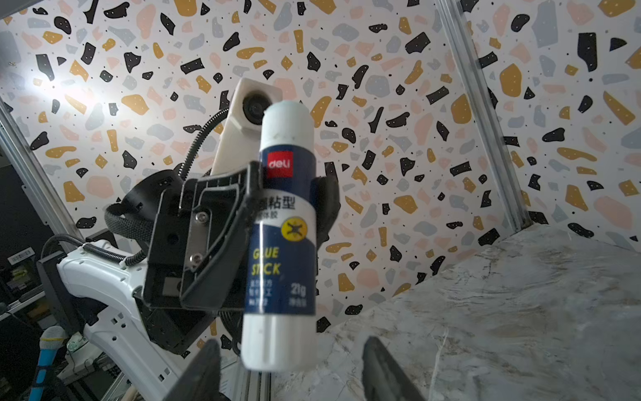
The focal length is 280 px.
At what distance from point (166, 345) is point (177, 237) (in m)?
0.158

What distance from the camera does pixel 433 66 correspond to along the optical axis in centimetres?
71.1

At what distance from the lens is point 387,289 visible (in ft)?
2.548

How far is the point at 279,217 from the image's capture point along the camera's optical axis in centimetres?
9.7

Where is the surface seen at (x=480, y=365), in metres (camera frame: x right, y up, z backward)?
(0.246, -0.240, -0.472)

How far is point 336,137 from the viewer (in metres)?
0.711

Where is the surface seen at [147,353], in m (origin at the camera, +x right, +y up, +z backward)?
(-0.254, -0.209, -0.389)

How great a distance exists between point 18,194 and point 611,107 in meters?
1.280

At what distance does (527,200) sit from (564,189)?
0.363ft

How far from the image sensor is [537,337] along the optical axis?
479 millimetres

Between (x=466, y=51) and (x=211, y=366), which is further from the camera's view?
(x=466, y=51)

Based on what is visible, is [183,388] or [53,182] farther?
[53,182]

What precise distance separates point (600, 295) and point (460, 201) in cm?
31.6

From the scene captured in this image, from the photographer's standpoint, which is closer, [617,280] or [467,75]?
[617,280]

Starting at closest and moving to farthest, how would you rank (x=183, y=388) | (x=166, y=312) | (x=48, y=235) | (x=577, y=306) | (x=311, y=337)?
(x=183, y=388), (x=311, y=337), (x=166, y=312), (x=577, y=306), (x=48, y=235)

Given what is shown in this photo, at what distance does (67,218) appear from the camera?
0.623 metres

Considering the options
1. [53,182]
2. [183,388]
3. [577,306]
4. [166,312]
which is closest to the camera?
[183,388]

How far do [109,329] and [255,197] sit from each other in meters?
0.436

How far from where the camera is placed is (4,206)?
2.102ft

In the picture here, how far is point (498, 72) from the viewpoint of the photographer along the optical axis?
26.00 inches

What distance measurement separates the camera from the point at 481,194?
0.777m

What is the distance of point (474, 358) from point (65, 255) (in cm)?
62.5

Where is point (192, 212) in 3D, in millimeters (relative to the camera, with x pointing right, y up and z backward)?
(-71, -6, -147)
